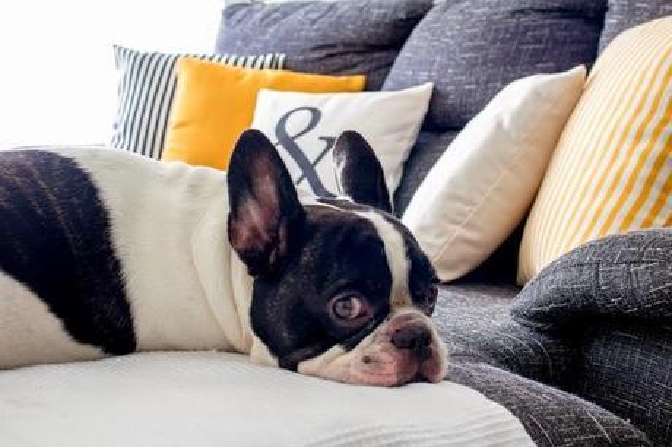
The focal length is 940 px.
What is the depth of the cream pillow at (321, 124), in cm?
208.2
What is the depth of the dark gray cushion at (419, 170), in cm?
207.2
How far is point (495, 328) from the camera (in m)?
1.275
